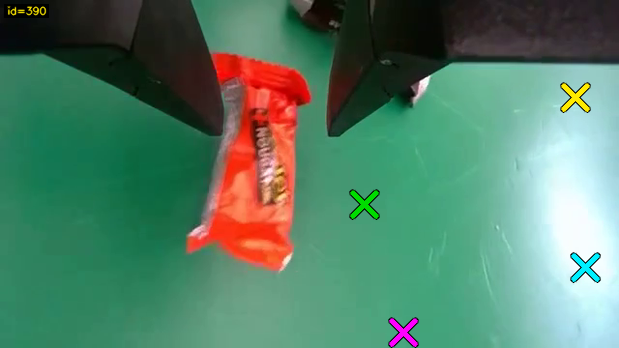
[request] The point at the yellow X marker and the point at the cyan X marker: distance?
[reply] About 11.8cm
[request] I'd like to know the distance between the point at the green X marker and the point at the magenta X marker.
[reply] About 5.6cm
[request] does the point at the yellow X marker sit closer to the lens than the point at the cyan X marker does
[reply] No
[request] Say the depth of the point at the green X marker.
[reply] About 13.9cm
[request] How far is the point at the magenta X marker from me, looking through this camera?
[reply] About 13.2cm
